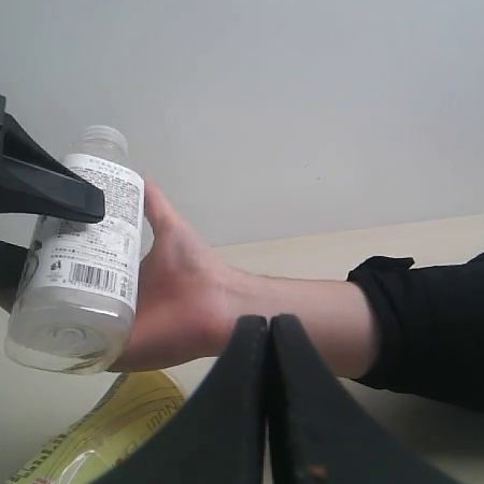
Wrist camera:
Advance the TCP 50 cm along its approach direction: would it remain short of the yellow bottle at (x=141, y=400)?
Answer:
No
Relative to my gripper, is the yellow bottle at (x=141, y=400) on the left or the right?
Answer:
Left
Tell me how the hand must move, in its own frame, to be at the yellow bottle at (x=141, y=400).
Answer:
Left by 8.4 cm; down by 17.6 cm; forward by 19.5 cm
